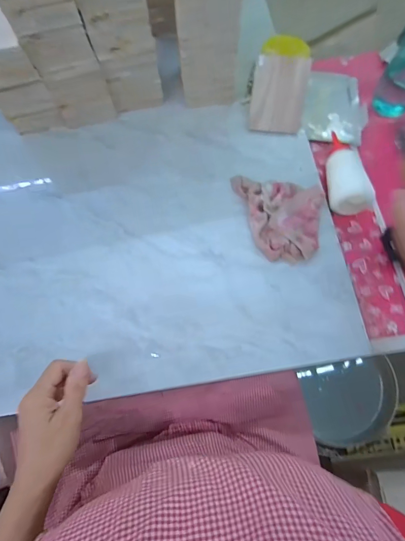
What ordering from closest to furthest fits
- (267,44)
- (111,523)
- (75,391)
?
(111,523) → (75,391) → (267,44)

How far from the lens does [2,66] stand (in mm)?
465

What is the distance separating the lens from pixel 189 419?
55.9 centimetres

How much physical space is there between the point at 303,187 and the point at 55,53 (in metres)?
0.423

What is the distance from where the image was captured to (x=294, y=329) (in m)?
0.479

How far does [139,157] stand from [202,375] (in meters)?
0.379

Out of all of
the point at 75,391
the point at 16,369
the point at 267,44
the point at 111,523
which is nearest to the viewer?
the point at 111,523

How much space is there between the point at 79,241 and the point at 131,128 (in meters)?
0.228

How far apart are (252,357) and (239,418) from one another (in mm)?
125

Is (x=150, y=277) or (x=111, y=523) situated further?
(x=150, y=277)

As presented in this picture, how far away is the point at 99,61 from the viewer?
1.645 ft

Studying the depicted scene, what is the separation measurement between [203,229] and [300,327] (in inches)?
8.33

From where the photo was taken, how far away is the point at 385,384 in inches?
30.88

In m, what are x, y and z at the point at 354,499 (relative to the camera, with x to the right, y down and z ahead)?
(0.113, 0.170, 0.242)

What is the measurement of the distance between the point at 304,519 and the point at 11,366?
438 mm

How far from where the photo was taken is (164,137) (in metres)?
0.579

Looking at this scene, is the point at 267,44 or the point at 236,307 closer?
the point at 236,307

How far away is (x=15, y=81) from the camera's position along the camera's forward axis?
49.1 centimetres

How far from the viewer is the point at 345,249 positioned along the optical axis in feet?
1.723

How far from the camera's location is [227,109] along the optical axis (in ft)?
1.970

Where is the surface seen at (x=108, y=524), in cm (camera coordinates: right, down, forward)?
(-6.4, 17.3, 22.1)

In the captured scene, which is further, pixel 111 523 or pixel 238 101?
pixel 238 101

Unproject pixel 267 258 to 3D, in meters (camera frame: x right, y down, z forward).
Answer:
(0.101, -0.019, 0.507)
